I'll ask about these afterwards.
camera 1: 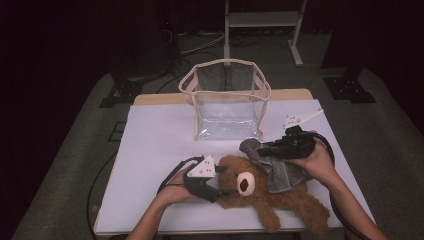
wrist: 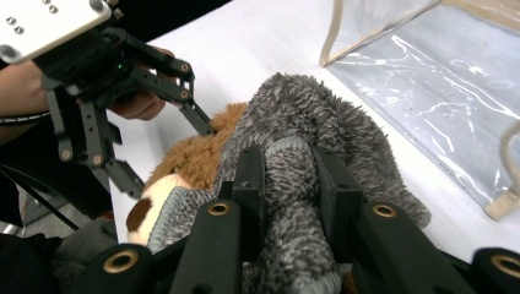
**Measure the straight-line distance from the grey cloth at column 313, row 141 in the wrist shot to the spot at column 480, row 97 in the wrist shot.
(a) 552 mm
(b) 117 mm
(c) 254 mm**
c

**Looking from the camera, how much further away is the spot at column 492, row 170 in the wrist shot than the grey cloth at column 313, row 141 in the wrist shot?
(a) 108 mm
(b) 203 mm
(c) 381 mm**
a

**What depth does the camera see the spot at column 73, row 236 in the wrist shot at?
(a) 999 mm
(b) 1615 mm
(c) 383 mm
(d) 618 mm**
c

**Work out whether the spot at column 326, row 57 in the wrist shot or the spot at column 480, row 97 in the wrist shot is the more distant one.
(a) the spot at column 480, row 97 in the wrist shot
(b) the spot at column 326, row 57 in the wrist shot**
b

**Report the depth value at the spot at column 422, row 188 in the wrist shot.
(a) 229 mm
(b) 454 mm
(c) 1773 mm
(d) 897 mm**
a

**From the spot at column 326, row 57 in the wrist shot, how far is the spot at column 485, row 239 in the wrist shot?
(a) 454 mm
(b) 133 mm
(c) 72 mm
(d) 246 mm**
d

